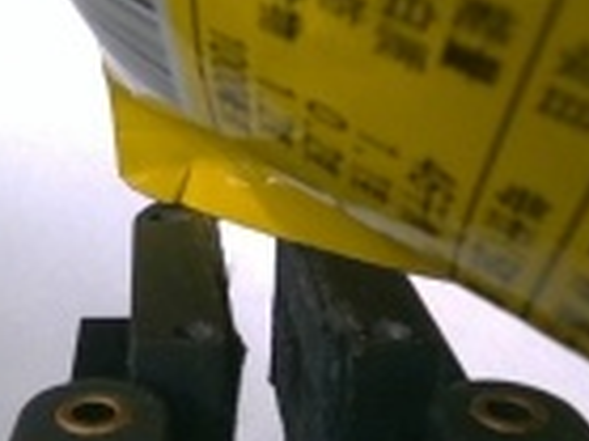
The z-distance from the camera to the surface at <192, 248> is 3.7 inches.
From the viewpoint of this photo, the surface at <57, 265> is 8.7 inches away.
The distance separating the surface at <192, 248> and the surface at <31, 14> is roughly 8.5 inches.
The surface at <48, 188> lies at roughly 9.3 inches from the camera.
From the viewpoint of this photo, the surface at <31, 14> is 11.3 inches away.
